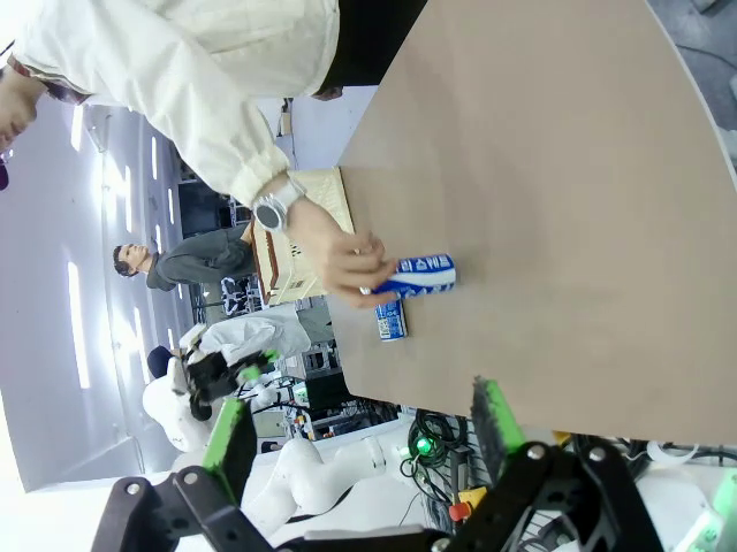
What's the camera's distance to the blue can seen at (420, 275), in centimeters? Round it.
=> 55 centimeters
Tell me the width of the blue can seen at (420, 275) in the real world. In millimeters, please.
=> 49 millimeters
